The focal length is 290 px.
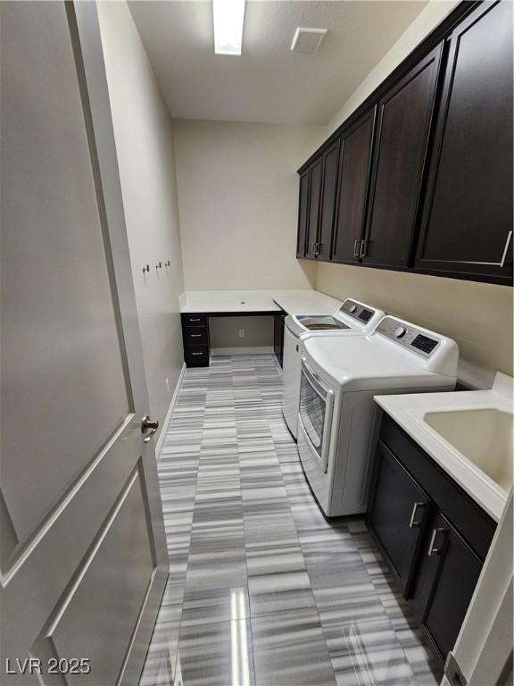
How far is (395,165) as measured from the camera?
155cm

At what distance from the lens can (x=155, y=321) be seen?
2.33 metres

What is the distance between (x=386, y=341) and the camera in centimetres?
182

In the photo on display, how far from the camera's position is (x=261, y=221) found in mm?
3820

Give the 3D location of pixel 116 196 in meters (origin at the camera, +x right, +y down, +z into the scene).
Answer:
(-0.42, -0.44, 0.86)

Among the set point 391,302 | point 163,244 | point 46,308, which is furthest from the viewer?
point 163,244

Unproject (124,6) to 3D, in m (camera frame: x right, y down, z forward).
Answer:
(-0.80, -2.02, 1.73)

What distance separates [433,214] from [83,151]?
4.44ft

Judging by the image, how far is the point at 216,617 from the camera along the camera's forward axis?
127cm

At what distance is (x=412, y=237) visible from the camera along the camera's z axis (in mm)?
1426

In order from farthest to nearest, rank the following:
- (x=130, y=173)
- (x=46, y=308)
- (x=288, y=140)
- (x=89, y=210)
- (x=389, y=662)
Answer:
(x=288, y=140) > (x=130, y=173) > (x=389, y=662) > (x=89, y=210) > (x=46, y=308)

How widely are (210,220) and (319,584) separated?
12.2ft

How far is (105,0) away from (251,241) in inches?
99.8

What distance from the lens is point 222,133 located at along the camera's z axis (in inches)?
135

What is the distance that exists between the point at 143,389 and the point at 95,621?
0.63 metres

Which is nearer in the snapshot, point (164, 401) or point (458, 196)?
point (458, 196)

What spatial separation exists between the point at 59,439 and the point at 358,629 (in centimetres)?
147

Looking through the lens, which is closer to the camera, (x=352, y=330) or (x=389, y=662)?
(x=389, y=662)

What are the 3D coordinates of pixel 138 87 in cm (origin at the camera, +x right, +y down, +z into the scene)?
(-83, -179, 202)

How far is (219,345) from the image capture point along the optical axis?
13.8ft

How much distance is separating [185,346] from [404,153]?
2971mm

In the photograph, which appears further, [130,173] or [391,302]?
[391,302]

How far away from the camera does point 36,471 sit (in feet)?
1.73
